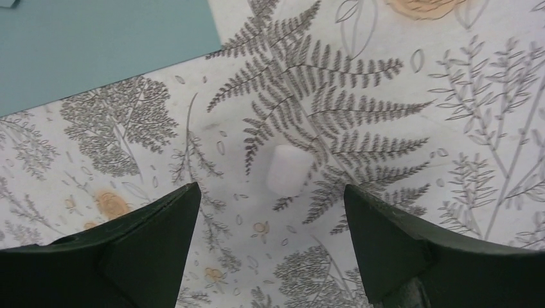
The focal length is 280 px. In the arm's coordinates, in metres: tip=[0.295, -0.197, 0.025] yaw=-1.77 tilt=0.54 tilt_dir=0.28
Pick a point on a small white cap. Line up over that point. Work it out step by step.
Small white cap: pixel (292, 160)
Spot straight below the gripper: (276, 179)
Gap right in the picture ~ 0.008 m
Gap up in the picture ~ 0.014 m
Picture right, in the arm's axes = (cos(yaw), sin(yaw)) = (cos(-1.77), sin(-1.77)) = (-0.198, -0.980)
Picture up, in the arm's axes = (-sin(yaw), cos(yaw)) = (0.980, -0.198)
Move = gap right * picture right + gap up * picture up = 0.008 * (-0.198, -0.980) + 0.014 * (0.980, -0.198) = (0.012, -0.011) m
New position = tip + move = (0.295, -0.197) + (0.012, -0.011) = (0.307, -0.208) m
Length of the move = sqrt(0.012**2 + (-0.011)**2) = 0.016 m
Already lined up (within 0.02 m)? 0.016 < 0.02, so yes
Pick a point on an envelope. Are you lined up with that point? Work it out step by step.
Envelope: pixel (80, 44)
Spot straight below the gripper: (276, 179)
Gap right in the picture ~ -0.115 m
Gap up in the picture ~ 0.074 m
Picture right, in the arm's axes = (cos(yaw), sin(yaw)) = (cos(-1.77), sin(-1.77)) = (-0.198, -0.980)
Picture up, in the arm's axes = (-sin(yaw), cos(yaw)) = (0.980, -0.198)
Move = gap right * picture right + gap up * picture up = -0.115 * (-0.198, -0.980) + 0.074 * (0.980, -0.198) = (0.095, 0.098) m
New position = tip + move = (0.295, -0.197) + (0.095, 0.098) = (0.390, -0.099) m
Length of the move = sqrt(0.095**2 + 0.098**2) = 0.136 m
Lined up (within 0.02 m)? 0.136 >= 0.02, so no
